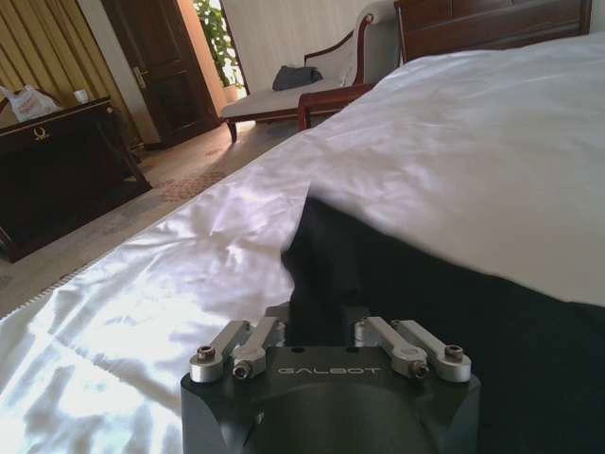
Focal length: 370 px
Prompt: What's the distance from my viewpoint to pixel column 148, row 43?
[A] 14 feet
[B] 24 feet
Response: [A]

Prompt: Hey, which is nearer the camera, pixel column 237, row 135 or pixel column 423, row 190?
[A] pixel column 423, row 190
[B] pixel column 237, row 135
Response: [A]

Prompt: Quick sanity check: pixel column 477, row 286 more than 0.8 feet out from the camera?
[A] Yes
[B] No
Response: [A]

